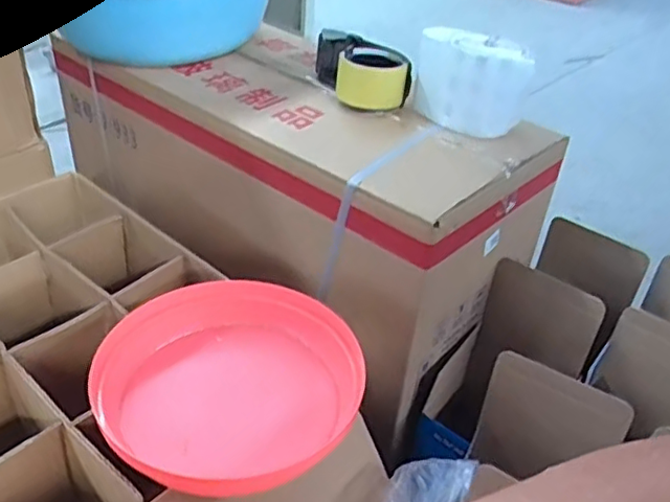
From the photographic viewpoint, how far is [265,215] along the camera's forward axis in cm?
79.7

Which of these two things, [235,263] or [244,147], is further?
[235,263]

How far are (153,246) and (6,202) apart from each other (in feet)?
0.614

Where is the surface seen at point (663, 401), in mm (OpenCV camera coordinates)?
(395, 181, 778)

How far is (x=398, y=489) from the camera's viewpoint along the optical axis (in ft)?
1.886

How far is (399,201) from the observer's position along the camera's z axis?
2.115 feet

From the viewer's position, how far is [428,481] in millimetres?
583

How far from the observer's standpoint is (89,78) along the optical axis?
0.958 meters

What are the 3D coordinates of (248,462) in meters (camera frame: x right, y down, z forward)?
(-0.072, 0.176, 0.537)

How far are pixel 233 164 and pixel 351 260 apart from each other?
0.202 metres

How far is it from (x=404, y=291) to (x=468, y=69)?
0.260 metres

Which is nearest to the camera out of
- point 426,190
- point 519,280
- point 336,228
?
point 426,190

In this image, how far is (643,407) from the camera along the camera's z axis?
80.2 centimetres

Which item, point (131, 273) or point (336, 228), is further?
point (131, 273)

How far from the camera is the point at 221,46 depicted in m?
0.906

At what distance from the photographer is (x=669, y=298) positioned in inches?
33.11

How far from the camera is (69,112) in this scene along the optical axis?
3.426ft

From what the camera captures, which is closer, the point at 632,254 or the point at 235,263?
the point at 632,254

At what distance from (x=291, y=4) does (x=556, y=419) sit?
2027 mm

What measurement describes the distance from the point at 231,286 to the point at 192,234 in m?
0.335

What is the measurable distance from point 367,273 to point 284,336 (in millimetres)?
126

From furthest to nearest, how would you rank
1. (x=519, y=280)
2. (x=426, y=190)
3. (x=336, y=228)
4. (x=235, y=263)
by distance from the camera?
(x=235, y=263), (x=519, y=280), (x=336, y=228), (x=426, y=190)

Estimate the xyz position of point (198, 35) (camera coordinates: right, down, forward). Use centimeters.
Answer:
(-18.6, -29.4, 88.1)
